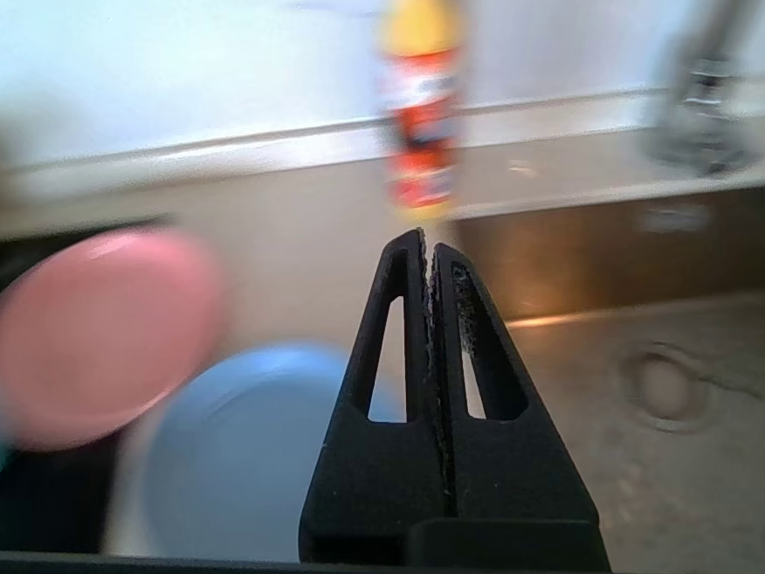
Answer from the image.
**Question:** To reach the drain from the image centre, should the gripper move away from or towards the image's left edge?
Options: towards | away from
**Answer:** away from

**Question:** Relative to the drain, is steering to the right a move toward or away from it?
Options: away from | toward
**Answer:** toward

